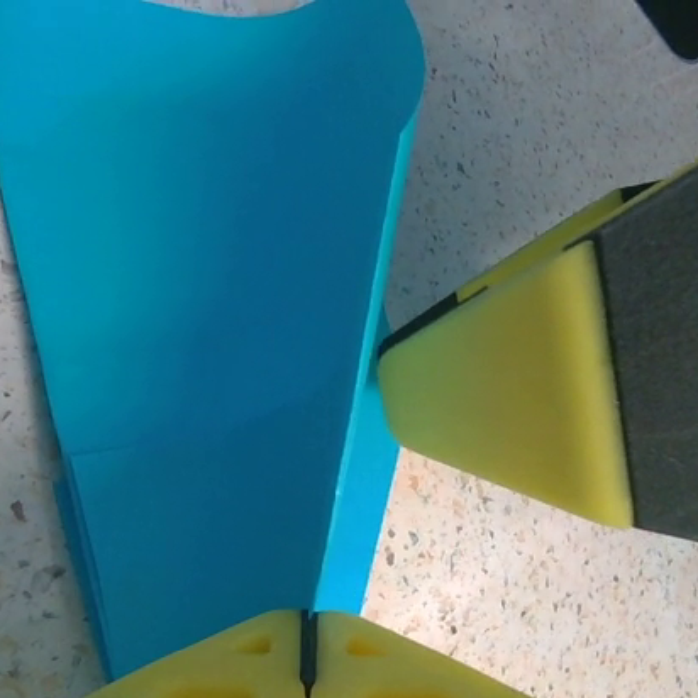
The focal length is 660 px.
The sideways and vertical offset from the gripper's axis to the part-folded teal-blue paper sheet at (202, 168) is 1.0 inches left and 2.1 inches up.
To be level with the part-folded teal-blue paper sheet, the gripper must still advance 3.3 inches.
